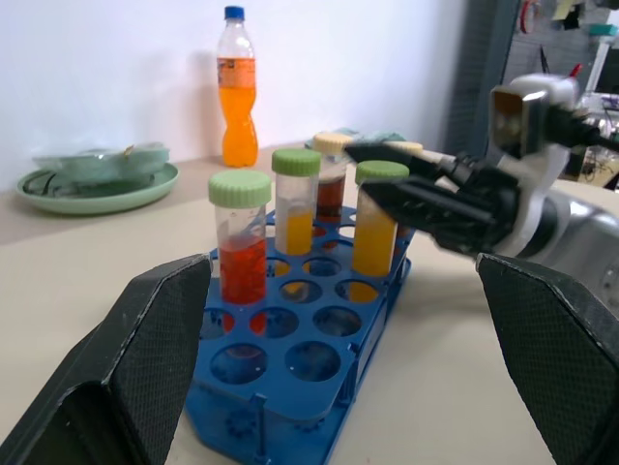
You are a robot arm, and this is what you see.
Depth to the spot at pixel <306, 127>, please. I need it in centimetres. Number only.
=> 84
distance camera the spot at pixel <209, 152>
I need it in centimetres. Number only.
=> 70
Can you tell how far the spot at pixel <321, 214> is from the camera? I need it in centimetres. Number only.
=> 34
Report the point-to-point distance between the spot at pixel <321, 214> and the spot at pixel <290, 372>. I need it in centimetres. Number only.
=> 18
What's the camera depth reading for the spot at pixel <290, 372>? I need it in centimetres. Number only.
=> 18
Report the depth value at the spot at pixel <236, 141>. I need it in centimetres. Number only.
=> 64
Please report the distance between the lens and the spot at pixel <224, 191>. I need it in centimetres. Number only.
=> 20
